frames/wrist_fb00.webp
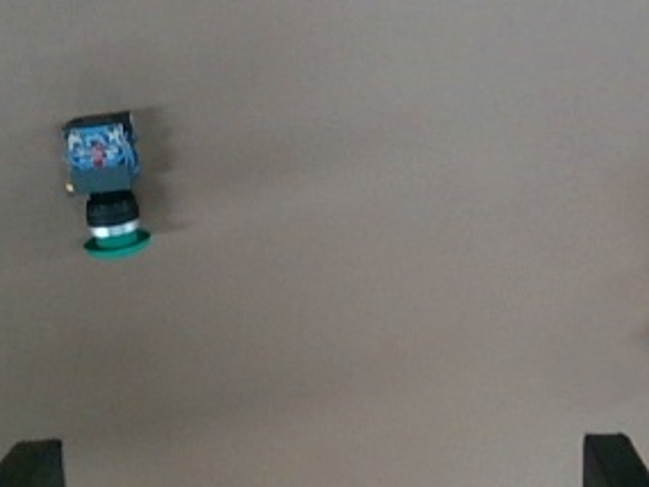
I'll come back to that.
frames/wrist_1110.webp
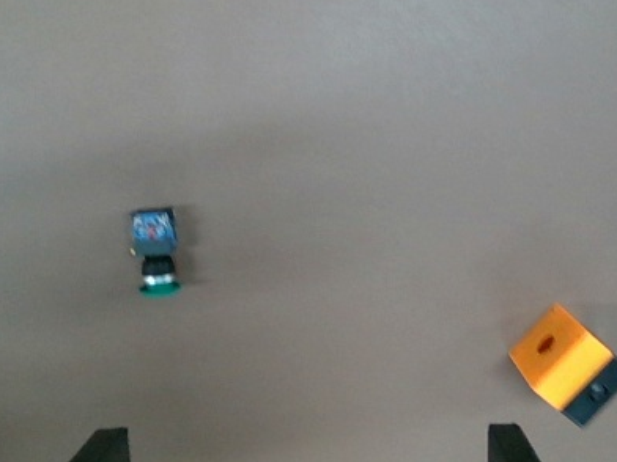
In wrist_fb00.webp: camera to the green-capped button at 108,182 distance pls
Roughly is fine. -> 50 cm.
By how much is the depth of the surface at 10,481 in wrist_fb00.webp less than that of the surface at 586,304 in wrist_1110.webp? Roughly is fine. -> 44 cm.
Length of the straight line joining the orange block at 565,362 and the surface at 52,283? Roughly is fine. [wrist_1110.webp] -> 48 cm.
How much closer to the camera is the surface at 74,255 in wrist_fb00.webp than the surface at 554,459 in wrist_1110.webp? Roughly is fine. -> 9 cm.
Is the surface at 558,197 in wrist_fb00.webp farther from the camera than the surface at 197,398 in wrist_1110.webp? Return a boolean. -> False
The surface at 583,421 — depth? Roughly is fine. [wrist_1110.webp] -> 54 cm.
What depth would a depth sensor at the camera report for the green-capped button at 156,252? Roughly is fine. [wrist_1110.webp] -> 55 cm.
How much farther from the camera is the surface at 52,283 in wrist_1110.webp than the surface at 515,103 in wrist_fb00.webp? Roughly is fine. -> 8 cm.
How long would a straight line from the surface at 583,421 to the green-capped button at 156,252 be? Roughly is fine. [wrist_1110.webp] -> 41 cm.
